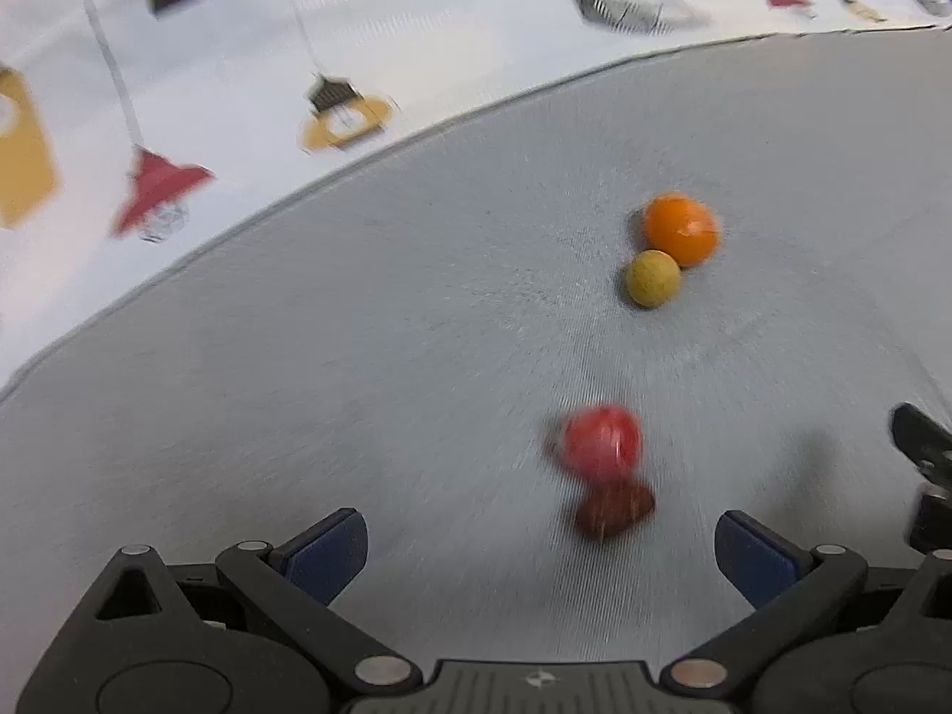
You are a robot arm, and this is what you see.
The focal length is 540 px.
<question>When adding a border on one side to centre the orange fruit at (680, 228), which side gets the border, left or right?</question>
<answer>Right</answer>
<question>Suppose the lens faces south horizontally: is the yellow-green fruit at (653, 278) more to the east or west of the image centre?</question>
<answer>West</answer>
